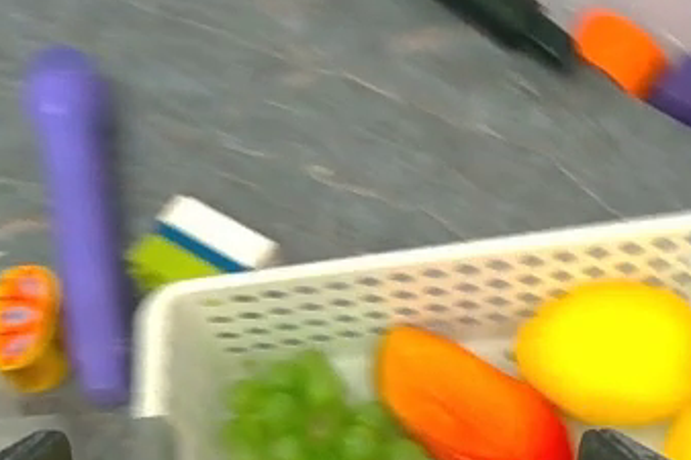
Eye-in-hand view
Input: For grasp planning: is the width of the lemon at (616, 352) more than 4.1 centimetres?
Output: Yes
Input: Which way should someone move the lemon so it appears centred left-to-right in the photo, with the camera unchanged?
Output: left
